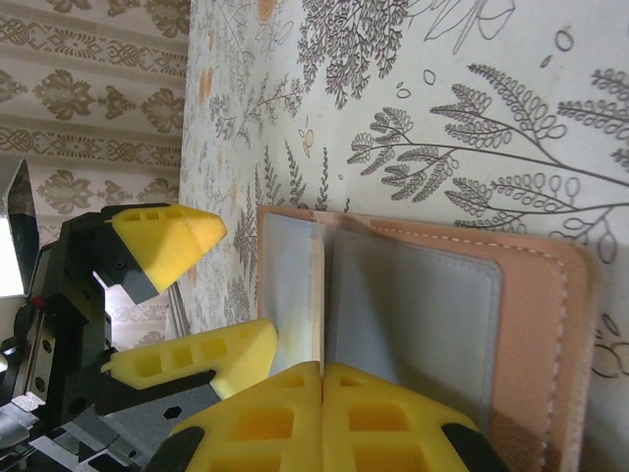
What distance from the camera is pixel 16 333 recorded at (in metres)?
0.158

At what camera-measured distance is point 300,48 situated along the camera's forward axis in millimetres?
174

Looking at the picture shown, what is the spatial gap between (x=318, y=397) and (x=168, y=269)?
0.630ft

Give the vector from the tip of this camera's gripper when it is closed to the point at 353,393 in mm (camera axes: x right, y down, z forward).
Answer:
(6, -5, -19)

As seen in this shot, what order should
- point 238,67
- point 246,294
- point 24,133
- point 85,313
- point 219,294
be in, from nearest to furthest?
point 85,313, point 246,294, point 238,67, point 219,294, point 24,133

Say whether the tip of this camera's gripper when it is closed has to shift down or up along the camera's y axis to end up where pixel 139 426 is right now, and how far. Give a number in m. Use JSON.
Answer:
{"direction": "down", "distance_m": 0.027}

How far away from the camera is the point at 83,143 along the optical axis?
1.874 ft

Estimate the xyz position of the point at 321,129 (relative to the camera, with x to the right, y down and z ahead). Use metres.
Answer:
(0.002, -0.042, 0.153)

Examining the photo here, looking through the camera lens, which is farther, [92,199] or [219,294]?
[92,199]

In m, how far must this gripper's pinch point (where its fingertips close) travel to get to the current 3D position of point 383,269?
0.034

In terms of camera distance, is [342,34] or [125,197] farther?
[125,197]

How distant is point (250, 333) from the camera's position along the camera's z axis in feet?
0.505

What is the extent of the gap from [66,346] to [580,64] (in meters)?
0.206

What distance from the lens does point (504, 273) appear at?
0.071 metres

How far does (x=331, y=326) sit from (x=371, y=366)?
0.026 m

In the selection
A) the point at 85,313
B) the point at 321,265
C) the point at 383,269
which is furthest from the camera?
the point at 85,313

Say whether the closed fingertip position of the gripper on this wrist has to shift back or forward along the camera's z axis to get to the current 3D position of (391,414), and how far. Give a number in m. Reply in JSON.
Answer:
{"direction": "back", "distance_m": 0.022}

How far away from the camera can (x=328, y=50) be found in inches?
5.85

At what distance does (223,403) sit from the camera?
2.82 inches

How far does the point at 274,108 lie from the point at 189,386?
0.462ft

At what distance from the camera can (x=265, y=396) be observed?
2.91 inches

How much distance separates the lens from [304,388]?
0.252ft

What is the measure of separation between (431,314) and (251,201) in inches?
6.60

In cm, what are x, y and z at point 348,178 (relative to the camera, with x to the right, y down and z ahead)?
(1.1, -2.0, 13.4)

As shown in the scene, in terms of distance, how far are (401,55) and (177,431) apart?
10.6cm

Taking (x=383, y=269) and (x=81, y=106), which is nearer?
(x=383, y=269)

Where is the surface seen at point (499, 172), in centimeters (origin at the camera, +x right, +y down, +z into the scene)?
(3.8, -1.3, 7.9)
